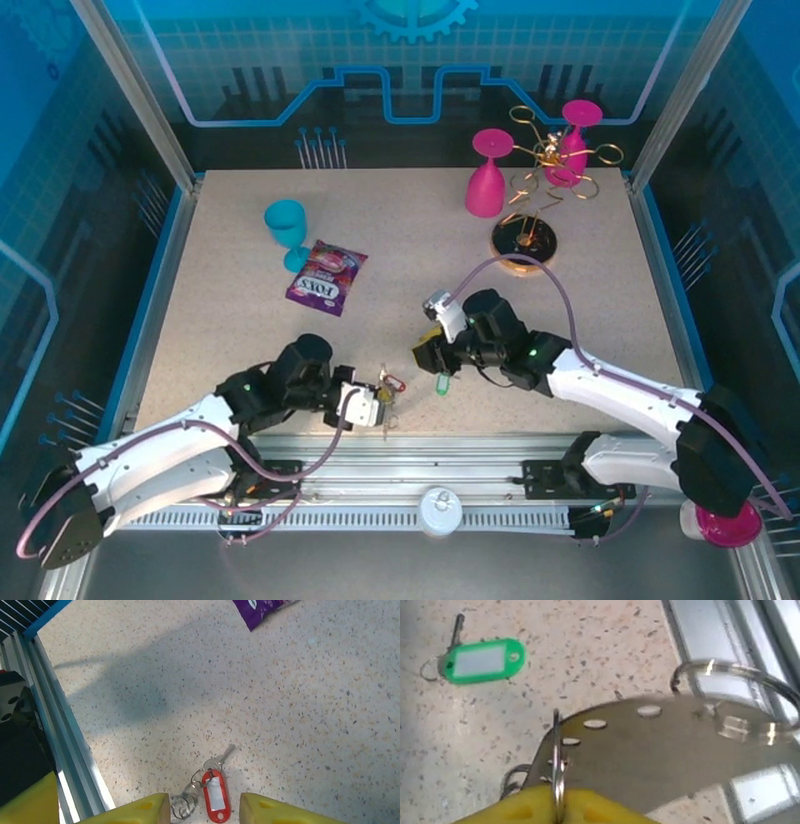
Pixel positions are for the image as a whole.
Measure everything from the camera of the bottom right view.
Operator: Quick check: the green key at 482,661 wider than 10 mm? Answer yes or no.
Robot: Yes
